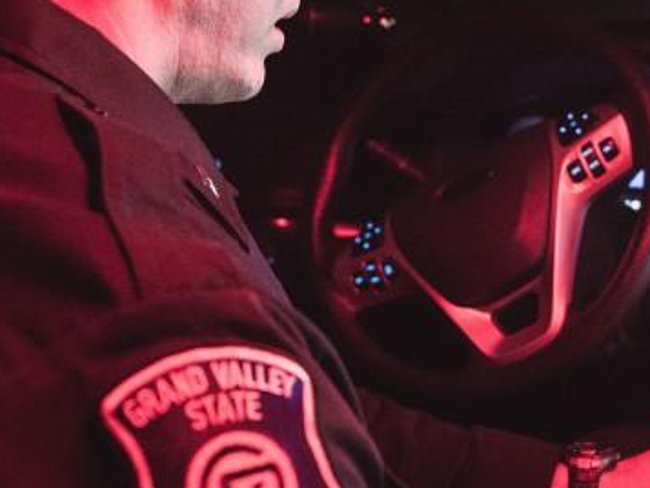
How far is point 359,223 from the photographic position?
1.99 m

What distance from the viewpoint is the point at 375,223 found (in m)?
1.83

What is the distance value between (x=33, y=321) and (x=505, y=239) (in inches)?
42.3

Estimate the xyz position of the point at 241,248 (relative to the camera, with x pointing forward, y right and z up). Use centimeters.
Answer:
(93, -7, 0)

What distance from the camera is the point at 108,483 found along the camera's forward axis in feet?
2.20

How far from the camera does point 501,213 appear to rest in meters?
1.71

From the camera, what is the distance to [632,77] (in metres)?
1.60

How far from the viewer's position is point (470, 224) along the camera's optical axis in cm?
172

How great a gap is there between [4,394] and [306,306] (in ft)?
3.99

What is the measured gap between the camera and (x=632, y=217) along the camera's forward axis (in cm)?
185

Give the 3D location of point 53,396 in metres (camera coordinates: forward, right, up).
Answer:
(0.68, -0.15, -0.08)

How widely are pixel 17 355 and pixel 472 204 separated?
1.14m

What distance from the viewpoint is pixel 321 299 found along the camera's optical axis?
1785 mm

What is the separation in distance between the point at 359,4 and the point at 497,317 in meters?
0.91

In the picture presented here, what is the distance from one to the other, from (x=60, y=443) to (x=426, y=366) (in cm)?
131

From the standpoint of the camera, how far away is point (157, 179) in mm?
822

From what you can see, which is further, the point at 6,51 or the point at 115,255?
the point at 6,51

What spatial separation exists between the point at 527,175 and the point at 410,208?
7.8 inches

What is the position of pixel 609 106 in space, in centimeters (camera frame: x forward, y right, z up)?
(168, 44, 21)

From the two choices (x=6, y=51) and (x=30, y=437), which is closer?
(x=30, y=437)
